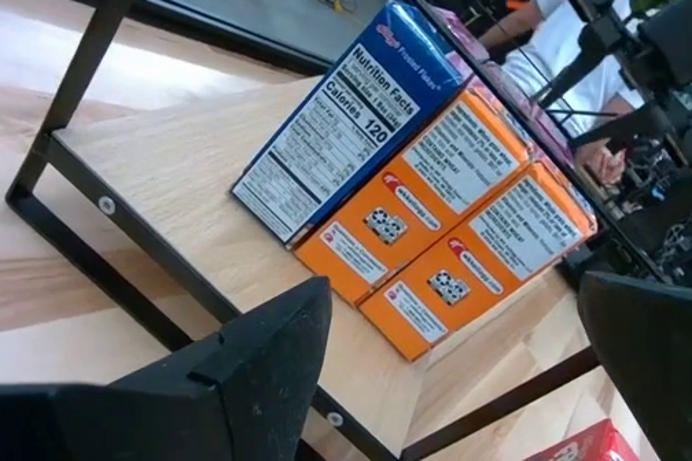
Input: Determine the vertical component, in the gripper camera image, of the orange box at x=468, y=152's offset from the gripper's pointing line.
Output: Up: 1.8 cm.
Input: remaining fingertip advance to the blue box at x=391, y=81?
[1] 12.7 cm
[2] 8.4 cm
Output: [2]
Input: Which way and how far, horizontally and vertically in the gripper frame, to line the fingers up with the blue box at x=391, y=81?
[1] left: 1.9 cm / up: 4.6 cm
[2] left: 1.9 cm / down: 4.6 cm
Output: [1]
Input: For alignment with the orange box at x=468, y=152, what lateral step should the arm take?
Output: Right: 1.2 cm.
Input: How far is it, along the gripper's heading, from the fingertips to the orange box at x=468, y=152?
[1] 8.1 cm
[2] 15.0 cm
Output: [1]
